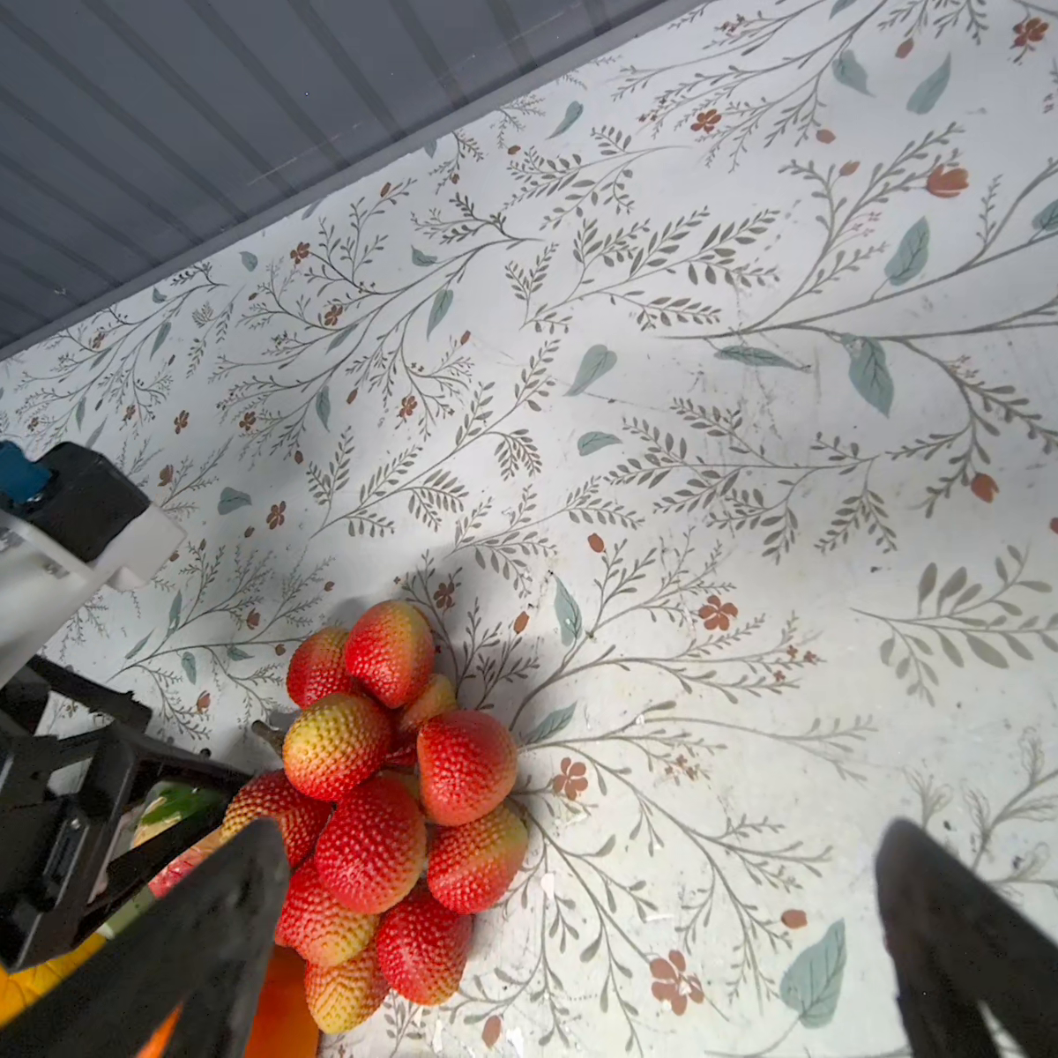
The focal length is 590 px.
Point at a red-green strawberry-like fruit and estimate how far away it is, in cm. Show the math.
Location: (340, 733)
Edges: (301, 711), (368, 778)
Size in pixels = sqrt((368 - 301)^2 + (778 - 711)^2) = 95 px
Actual size: about 3.3 cm
Depth = focal length * actual size / size in pixels = 590 * 3.3 / 95 = 20.5 cm
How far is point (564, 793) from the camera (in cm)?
25.1
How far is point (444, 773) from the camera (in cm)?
21.7
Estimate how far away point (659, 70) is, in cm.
34.3
